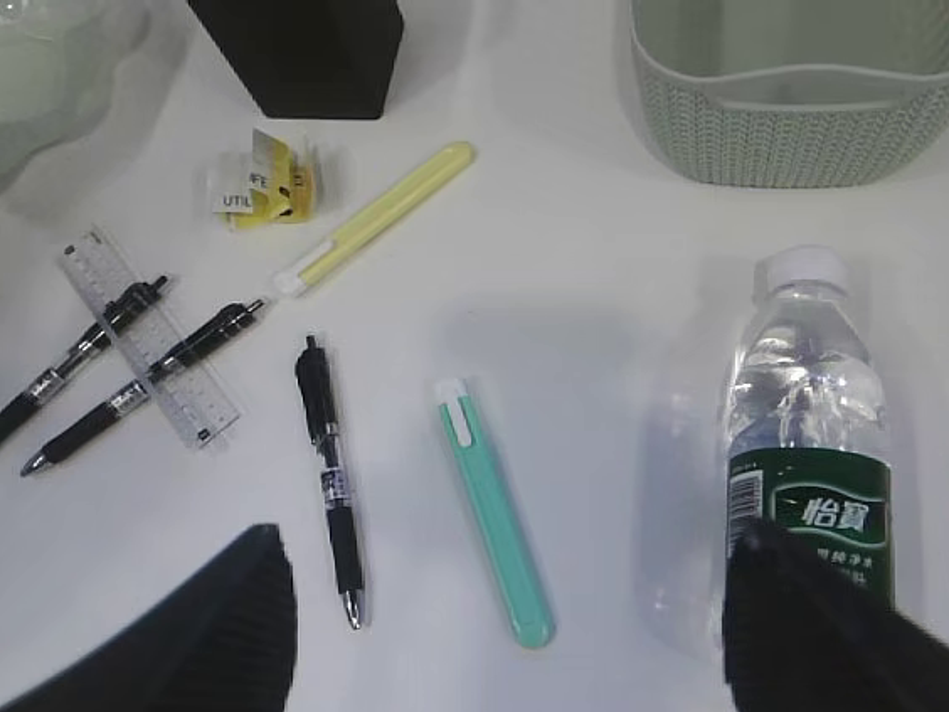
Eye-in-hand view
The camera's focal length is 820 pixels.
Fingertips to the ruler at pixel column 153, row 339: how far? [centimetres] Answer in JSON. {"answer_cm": 37.6}
